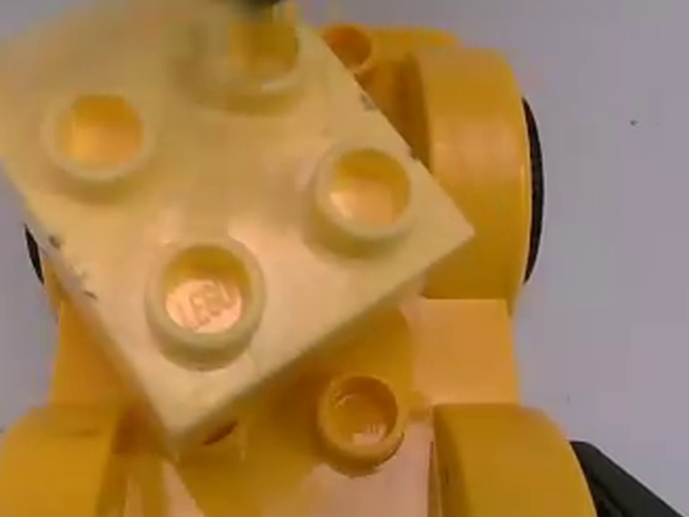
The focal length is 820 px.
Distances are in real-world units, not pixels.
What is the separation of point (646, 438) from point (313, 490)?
0.168ft

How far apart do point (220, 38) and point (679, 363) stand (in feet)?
0.263

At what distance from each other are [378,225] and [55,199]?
0.094ft

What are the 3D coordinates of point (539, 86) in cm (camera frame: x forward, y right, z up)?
(13.7, 3.2, 2.9)

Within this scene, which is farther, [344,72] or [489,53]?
[489,53]

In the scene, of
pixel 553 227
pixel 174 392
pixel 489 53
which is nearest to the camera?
pixel 174 392

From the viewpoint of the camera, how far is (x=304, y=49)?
3.01 inches

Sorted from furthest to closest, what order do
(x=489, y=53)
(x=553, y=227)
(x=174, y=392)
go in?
(x=553, y=227) > (x=489, y=53) > (x=174, y=392)

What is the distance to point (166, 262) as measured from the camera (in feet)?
0.221

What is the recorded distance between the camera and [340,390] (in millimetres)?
86

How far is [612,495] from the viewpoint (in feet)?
0.264

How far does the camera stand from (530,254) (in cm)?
10.8

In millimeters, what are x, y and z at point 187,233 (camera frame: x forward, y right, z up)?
(69, -14, 2)

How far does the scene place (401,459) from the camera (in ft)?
0.285

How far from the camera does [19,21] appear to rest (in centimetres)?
13.4

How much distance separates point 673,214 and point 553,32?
0.038 metres

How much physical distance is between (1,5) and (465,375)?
0.102m

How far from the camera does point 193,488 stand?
8.4 cm

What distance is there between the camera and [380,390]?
8.7cm

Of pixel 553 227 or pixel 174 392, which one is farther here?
pixel 553 227

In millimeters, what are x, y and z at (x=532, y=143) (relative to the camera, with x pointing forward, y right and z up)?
(108, 24, 15)

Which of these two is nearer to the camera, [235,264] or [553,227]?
[235,264]
